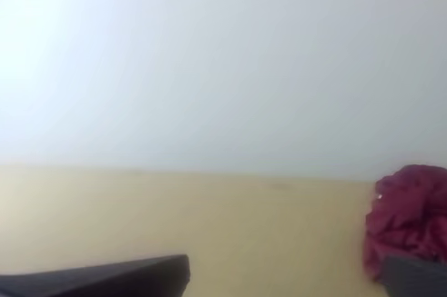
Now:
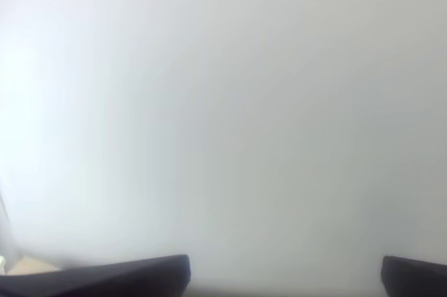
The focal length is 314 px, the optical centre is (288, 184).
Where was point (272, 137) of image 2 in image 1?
[240, 25]
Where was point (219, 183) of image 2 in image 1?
[192, 66]
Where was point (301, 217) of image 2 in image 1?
[259, 93]
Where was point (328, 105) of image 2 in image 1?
[286, 1]
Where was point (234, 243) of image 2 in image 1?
[198, 124]
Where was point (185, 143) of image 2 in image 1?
[168, 34]
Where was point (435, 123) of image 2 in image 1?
[370, 16]
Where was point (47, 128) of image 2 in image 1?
[44, 38]
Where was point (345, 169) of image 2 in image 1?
[297, 50]
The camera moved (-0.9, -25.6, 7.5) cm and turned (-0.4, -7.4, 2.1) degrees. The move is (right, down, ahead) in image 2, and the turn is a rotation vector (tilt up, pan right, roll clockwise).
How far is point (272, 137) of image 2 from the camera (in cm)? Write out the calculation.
Match in image 1: (240, 25)
Lens distortion: too large to triangulate
Depth ≈ 51.6 cm
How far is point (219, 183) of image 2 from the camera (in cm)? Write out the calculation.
Match in image 1: (192, 66)
Lens distortion: too large to triangulate
Depth ≈ 57.3 cm
